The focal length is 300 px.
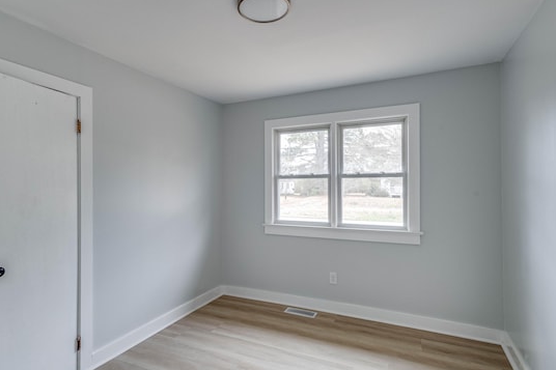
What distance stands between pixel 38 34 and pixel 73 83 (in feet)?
1.18

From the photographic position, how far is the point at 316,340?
2888 mm

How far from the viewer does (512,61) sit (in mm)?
2521

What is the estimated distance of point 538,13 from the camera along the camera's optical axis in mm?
1990

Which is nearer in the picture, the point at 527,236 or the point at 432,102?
the point at 527,236

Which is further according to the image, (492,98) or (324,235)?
(324,235)

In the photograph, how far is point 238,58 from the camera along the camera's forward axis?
8.67 feet

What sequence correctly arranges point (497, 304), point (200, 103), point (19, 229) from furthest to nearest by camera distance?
point (200, 103), point (497, 304), point (19, 229)

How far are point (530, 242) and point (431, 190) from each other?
1.00 m

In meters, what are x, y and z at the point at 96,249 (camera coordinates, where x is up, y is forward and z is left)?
(-0.53, 2.42, 1.51)

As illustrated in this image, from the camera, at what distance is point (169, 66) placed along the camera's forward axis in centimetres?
279

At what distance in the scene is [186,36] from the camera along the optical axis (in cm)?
223

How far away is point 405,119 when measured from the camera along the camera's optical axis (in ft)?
10.8

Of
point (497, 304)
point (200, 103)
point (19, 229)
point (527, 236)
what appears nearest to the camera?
point (19, 229)

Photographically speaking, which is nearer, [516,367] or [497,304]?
[516,367]

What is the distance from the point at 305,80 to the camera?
128 inches

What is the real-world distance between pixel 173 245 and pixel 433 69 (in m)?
3.23

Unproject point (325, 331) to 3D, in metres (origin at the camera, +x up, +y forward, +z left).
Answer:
(-1.48, 3.08, -0.47)

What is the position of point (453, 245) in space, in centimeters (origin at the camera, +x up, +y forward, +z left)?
(-59, 303, -171)

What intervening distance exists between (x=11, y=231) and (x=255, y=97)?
286 cm

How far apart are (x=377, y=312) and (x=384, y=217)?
1041 mm

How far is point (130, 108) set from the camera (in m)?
2.73

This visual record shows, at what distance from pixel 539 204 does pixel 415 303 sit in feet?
5.29
